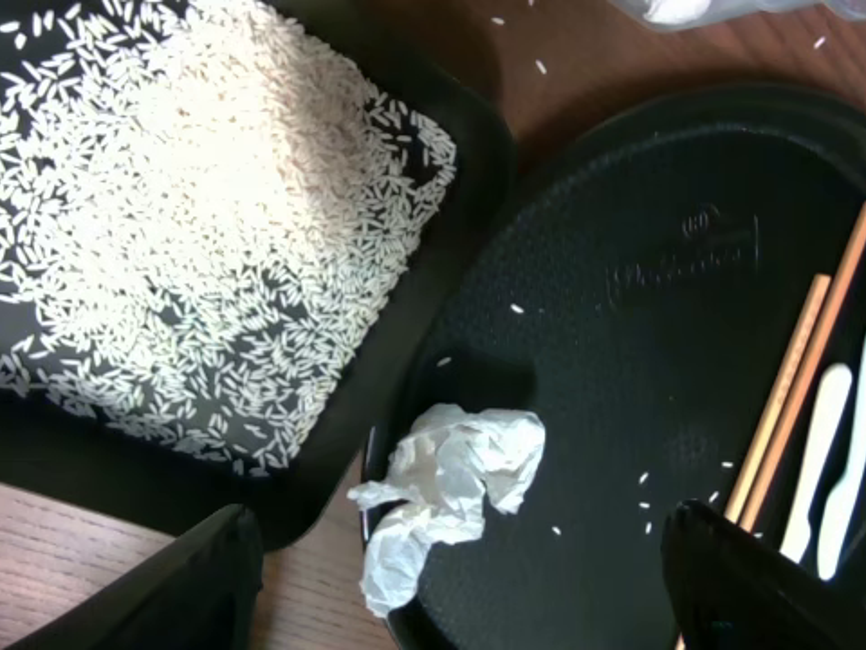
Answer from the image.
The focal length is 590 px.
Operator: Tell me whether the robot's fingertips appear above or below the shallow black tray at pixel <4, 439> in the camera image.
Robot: Below
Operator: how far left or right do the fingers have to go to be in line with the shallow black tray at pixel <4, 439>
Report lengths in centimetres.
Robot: 15.9 centimeters left
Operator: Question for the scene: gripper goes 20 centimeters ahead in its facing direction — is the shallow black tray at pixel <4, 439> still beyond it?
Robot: No
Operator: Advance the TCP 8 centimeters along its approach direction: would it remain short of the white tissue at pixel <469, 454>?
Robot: Yes
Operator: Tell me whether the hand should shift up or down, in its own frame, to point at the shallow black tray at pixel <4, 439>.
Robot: Down
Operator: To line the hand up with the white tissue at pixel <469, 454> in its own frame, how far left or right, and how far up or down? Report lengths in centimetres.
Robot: 0.4 centimeters right / 8.1 centimeters down
